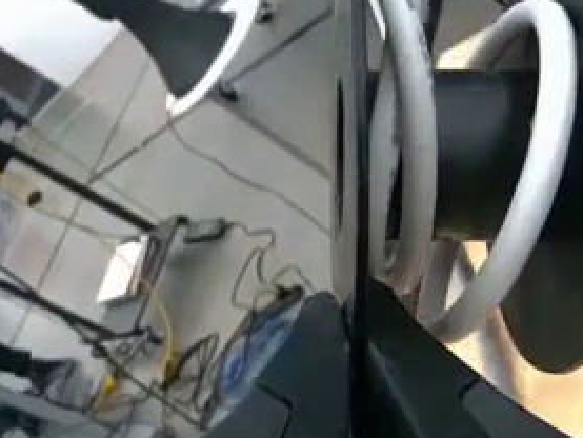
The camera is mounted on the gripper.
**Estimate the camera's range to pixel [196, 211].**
Roughly 309.0 cm

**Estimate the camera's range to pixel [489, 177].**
Roughly 11.3 cm

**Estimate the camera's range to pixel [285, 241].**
Roughly 233.1 cm

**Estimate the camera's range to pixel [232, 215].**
Roughly 277.8 cm

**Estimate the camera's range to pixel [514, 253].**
Roughly 9.7 cm

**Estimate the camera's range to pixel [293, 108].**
Roughly 282.2 cm

